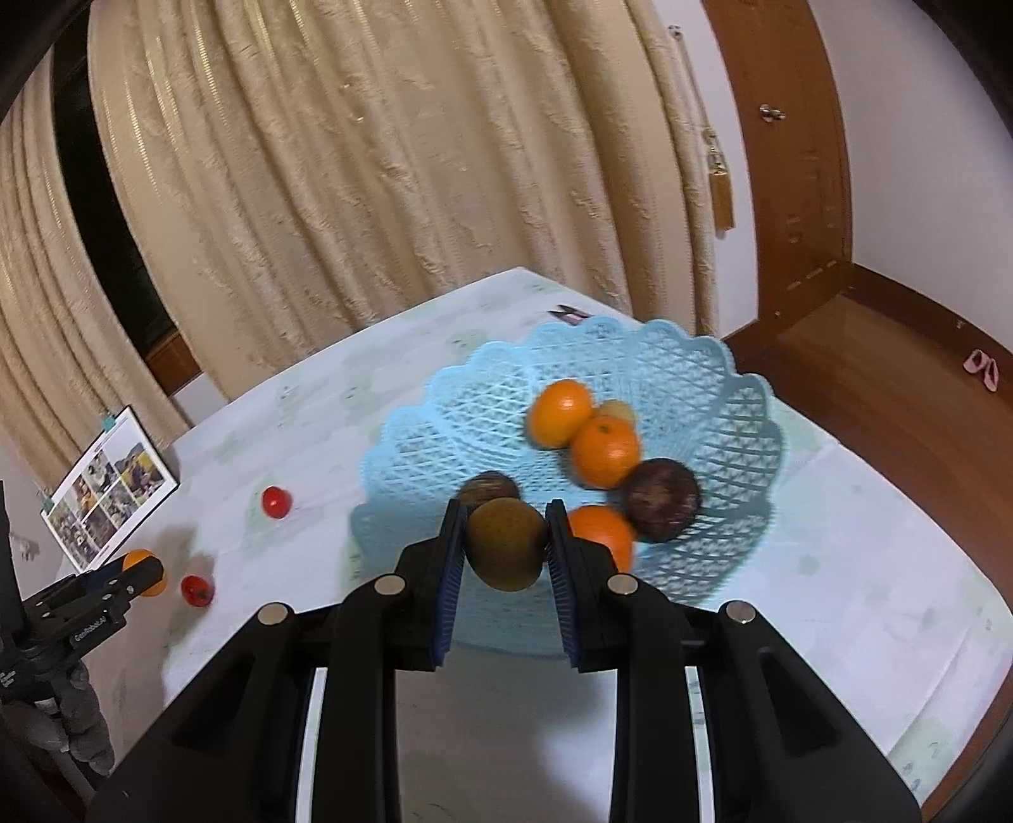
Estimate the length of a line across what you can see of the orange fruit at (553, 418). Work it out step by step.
Real span: about 4.5 cm
Opposite edges: (533, 441), (583, 384)
Apparent span = sqrt((583 - 533)^2 + (441 - 384)^2) = 76 px
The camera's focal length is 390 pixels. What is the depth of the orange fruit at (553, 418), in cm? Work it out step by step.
Depth = focal length * real span / apparent span = 390 * 4.5 / 76 = 23.1 cm
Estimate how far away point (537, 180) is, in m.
0.674
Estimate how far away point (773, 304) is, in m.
1.250
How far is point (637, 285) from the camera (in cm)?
85.6
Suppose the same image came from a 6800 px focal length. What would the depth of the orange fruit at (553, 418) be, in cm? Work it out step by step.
Depth = focal length * real span / apparent span = 6800 * 4.5 / 76 = 402.6 cm
